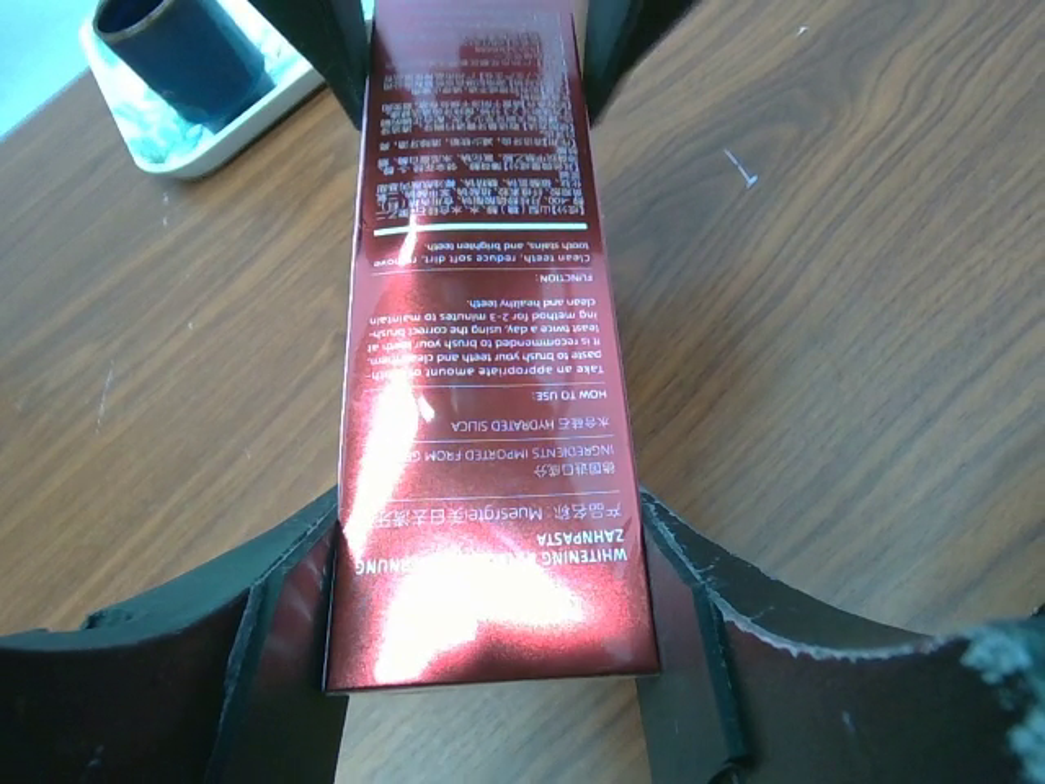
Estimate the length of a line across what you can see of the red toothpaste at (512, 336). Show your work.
Physical span ≈ 5.5 cm
Edges: (346, 347), (616, 330)
Apparent span = √((616 − 346)² + (347 − 330)²) = 271 px
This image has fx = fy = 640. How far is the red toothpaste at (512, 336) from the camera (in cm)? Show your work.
Depth = focal length × physical span ÷ apparent span = 640 × 5.5 ÷ 271 = 13.0 cm
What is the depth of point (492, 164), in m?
0.146
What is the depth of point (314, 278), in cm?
32.2
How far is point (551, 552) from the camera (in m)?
0.112
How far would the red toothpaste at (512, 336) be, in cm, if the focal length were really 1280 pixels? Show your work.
Depth = focal length × physical span ÷ apparent span = 1280 × 5.5 ÷ 271 = 26.0 cm
